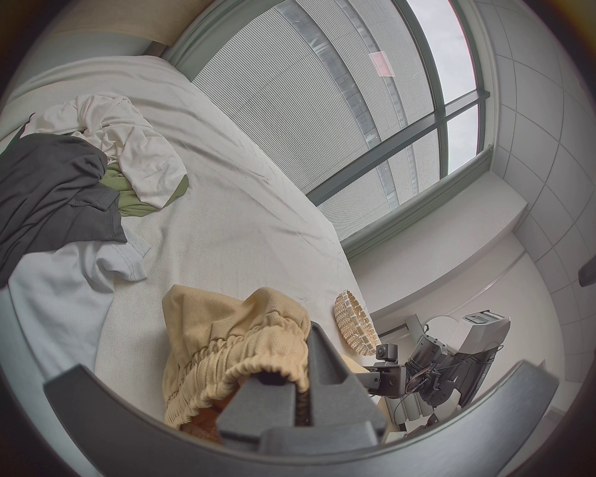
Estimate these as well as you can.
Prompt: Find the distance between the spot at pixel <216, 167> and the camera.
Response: 0.43m

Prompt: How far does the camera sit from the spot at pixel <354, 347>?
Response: 0.46m

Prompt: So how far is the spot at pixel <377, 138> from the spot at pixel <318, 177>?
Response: 0.66m

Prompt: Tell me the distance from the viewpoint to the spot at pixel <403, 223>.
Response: 1.77m

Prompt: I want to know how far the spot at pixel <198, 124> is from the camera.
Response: 0.45m

